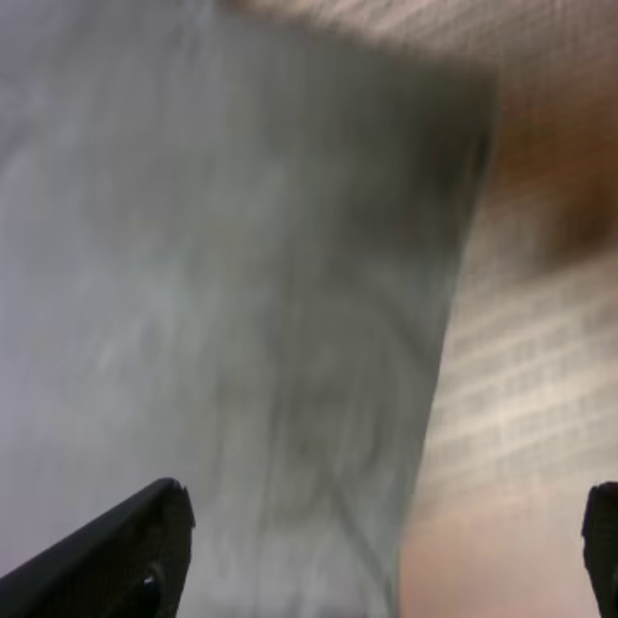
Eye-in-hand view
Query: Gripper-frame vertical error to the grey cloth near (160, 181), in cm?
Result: 4.2 up
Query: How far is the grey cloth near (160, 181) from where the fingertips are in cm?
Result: 9.8
